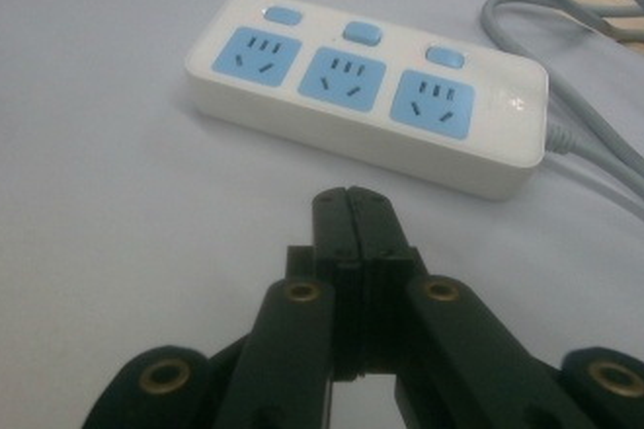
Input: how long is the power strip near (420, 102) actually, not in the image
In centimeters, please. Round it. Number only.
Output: 16
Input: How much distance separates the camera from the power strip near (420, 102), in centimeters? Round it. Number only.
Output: 19
